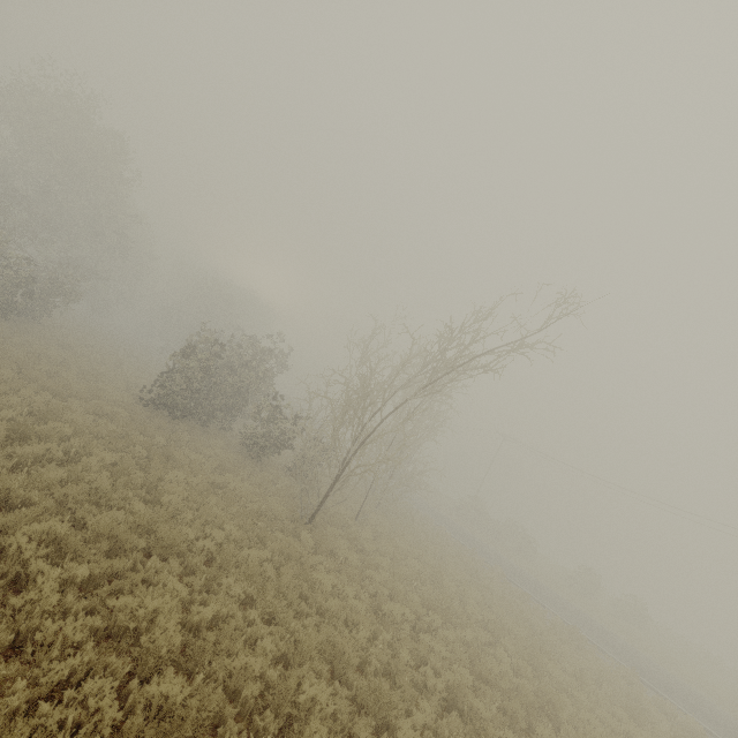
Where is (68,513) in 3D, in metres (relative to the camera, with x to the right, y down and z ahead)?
(-5.98, 2.88, 7.35)

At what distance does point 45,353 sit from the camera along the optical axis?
62.3 feet

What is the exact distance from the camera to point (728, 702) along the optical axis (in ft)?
68.6

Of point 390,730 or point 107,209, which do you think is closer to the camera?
point 390,730

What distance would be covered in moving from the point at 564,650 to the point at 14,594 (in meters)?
18.1

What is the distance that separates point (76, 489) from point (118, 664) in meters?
4.45

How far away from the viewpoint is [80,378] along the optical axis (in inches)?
712

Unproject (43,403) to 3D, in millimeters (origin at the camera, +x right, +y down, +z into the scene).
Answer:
(-11546, 1206, 13078)

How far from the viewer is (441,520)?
34188mm

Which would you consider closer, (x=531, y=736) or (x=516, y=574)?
(x=531, y=736)

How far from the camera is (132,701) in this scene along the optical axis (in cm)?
469

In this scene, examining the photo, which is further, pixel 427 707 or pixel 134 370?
pixel 134 370

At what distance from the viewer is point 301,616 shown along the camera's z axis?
873cm

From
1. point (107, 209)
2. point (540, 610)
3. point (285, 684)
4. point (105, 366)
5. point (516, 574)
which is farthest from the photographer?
point (107, 209)

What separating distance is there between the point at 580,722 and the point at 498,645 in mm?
2863

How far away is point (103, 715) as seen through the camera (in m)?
4.25

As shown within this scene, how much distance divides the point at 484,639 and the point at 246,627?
356 inches

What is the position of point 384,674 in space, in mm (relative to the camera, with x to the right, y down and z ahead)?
(352, 6890, 8336)

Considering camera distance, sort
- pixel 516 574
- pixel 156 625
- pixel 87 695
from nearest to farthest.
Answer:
pixel 87 695, pixel 156 625, pixel 516 574

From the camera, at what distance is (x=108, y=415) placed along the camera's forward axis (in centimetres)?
1507

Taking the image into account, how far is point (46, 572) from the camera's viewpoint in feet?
18.5
